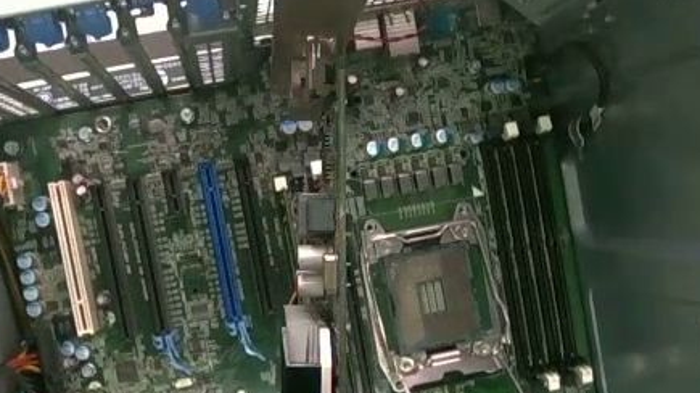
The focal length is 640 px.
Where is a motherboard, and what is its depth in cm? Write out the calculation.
Pixel: (163, 215)
Endpoints: (57, 360), (569, 236)
Size in the image = √((569 - 57)² + (360 - 236)²) = 527 px
Real size ≈ 30.8 cm
Distance from the camera = focal length × real size / size in the image = 640 × 30.8 / 527 = 37.4 cm
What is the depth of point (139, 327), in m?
0.363
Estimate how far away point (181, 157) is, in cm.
36.2
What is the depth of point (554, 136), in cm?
37.5
